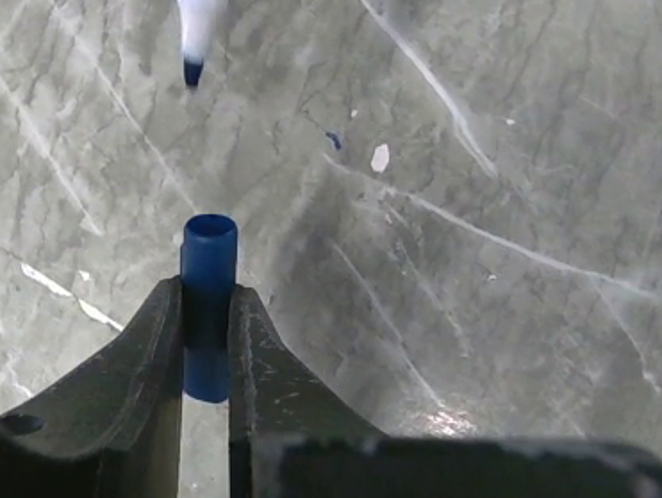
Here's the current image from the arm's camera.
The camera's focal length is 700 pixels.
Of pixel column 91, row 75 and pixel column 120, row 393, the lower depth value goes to pixel column 120, row 393.
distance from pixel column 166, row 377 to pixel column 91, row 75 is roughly 0.15 m
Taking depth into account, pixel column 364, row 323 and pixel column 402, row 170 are 0.05 m apart.
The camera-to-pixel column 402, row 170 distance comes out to 0.21 m.
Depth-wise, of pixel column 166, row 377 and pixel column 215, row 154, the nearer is pixel column 166, row 377.
